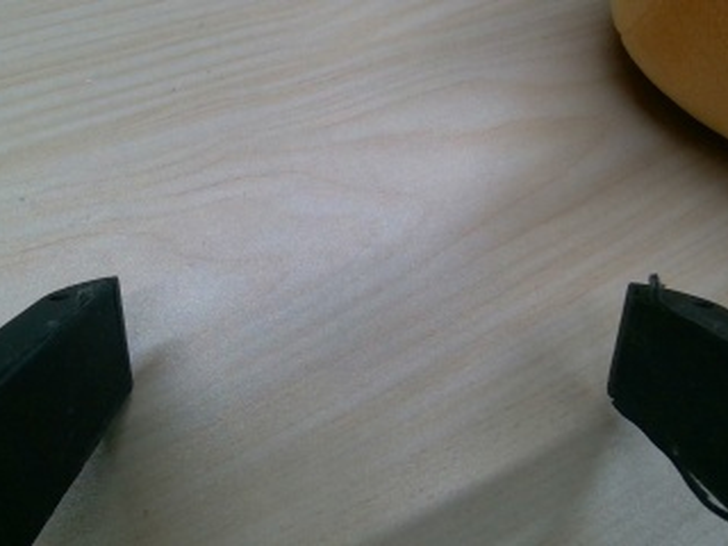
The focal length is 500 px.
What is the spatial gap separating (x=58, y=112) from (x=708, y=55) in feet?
0.522

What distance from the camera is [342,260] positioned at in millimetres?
111

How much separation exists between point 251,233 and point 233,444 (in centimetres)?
4.7

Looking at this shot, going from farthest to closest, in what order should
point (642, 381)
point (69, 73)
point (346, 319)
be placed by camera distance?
point (69, 73)
point (346, 319)
point (642, 381)

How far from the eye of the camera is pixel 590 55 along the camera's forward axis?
0.496 feet

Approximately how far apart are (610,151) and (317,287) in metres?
0.087

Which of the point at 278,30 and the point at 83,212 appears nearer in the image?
the point at 83,212

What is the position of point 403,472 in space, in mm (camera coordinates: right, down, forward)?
(7, 37, 92)

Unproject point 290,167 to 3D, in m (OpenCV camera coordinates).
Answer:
(-0.018, -0.026, 0.122)

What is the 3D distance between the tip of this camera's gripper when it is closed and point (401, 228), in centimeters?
2.0

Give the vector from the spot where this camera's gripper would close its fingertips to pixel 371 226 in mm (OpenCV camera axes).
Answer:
(1, -18, 2)

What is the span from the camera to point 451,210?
0.120 metres

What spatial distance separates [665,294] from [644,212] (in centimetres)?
5.5

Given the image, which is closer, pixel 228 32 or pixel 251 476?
pixel 251 476

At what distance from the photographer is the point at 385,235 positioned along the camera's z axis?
0.115 metres

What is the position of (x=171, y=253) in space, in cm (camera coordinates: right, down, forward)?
(-4.3, -0.4, 10.8)

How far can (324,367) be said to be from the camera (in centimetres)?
10.0

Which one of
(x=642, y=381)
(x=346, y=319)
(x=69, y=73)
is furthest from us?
(x=69, y=73)

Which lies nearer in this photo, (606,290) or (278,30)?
(606,290)

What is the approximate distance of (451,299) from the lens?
11.0cm

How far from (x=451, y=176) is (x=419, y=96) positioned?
2.8 cm

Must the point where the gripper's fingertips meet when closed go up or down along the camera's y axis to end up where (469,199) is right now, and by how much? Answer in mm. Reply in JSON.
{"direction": "up", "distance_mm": 25}

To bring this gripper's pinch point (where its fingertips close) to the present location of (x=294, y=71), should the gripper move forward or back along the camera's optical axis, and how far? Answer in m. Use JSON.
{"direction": "forward", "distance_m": 0.023}

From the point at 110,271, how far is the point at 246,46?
0.254 feet

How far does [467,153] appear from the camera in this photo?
129 mm

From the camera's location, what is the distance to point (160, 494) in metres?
0.086

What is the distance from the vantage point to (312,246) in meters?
0.112
